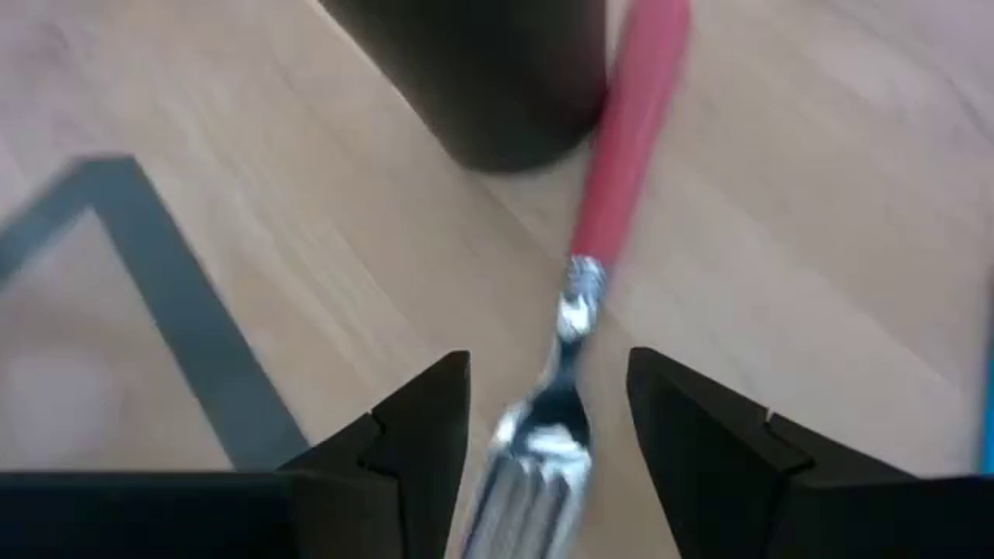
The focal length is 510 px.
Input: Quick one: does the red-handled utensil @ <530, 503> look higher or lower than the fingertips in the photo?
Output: lower
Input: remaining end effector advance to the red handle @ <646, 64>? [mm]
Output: 71 mm
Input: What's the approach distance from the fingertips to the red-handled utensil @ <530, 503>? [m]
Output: 0.009 m
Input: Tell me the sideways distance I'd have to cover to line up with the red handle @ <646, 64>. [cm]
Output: right 3.5 cm
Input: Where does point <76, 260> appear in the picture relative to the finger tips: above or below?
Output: above
